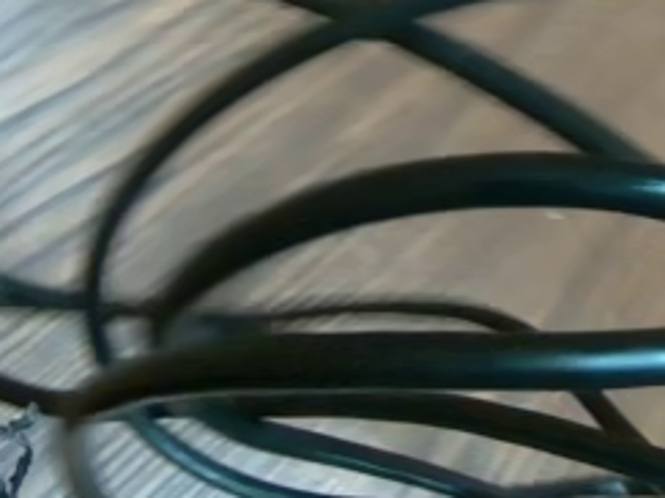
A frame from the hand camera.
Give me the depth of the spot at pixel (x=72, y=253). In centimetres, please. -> Estimated at 23.6 cm.
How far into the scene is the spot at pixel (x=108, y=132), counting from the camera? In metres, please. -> Approximately 0.239 m.
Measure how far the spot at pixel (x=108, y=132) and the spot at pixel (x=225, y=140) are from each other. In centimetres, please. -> Around 3.2 cm.
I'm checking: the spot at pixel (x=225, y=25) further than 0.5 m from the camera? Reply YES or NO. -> NO
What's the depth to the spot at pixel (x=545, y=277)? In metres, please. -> 0.312 m from the camera.
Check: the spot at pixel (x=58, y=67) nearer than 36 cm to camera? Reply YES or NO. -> YES
